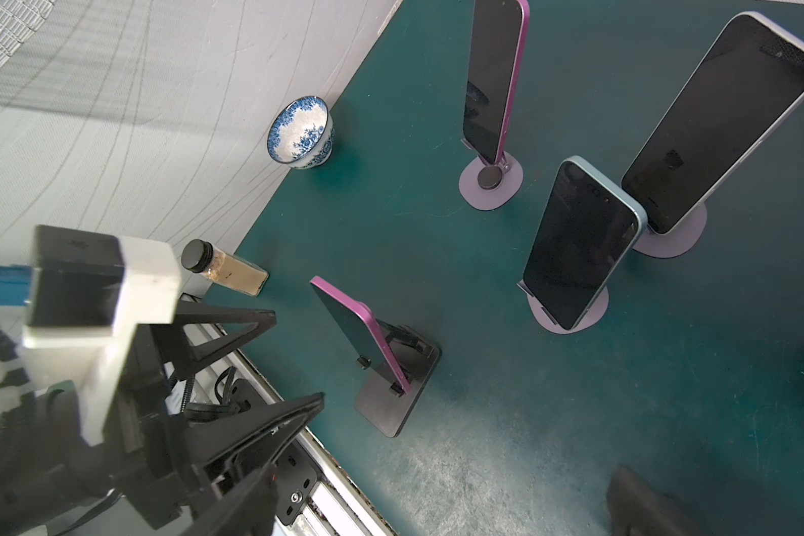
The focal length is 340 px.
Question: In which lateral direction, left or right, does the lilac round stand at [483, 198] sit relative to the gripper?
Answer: Right, no doubt.

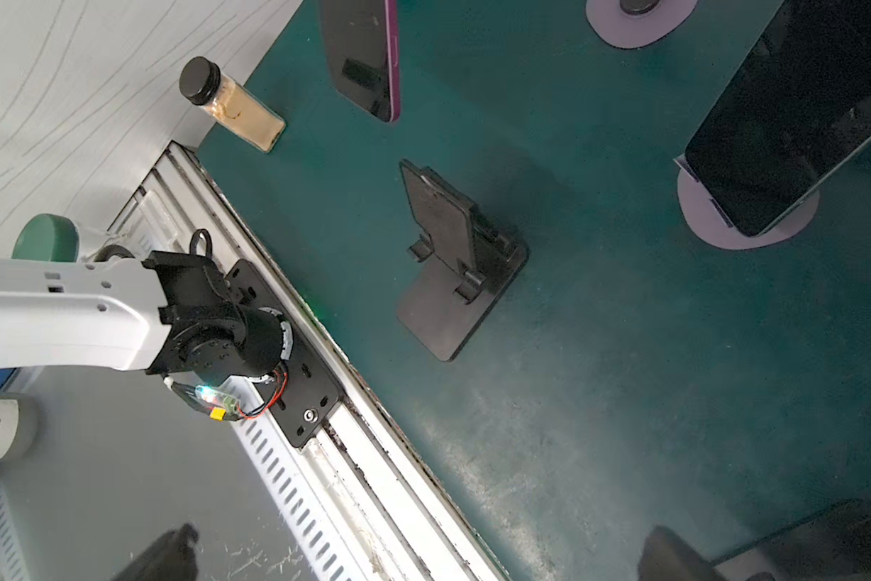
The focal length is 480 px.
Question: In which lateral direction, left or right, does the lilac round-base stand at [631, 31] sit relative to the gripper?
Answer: Right, no doubt.

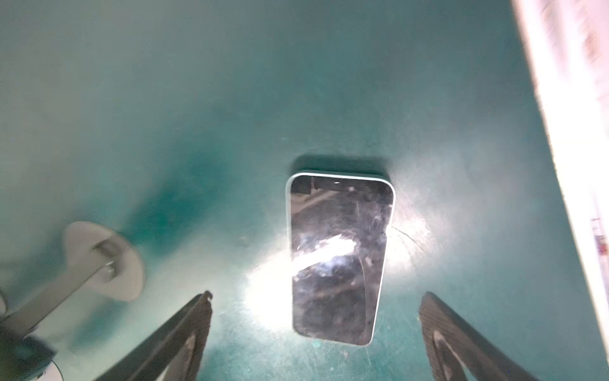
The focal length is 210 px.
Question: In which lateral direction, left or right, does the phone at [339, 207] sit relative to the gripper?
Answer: Right, no doubt.

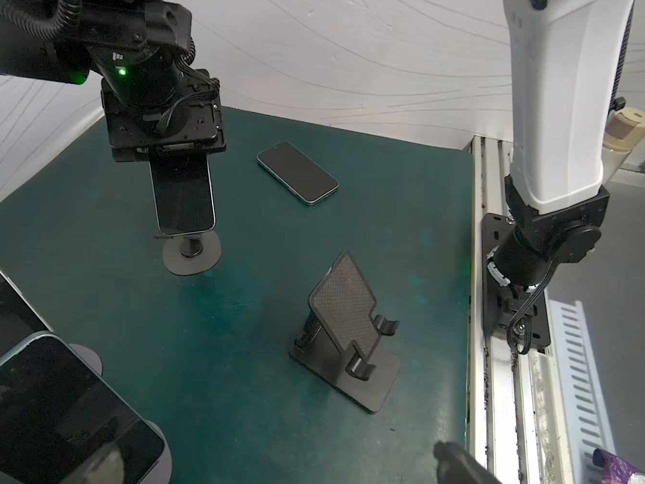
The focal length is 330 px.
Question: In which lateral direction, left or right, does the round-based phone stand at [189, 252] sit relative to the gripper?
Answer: Left, no doubt.

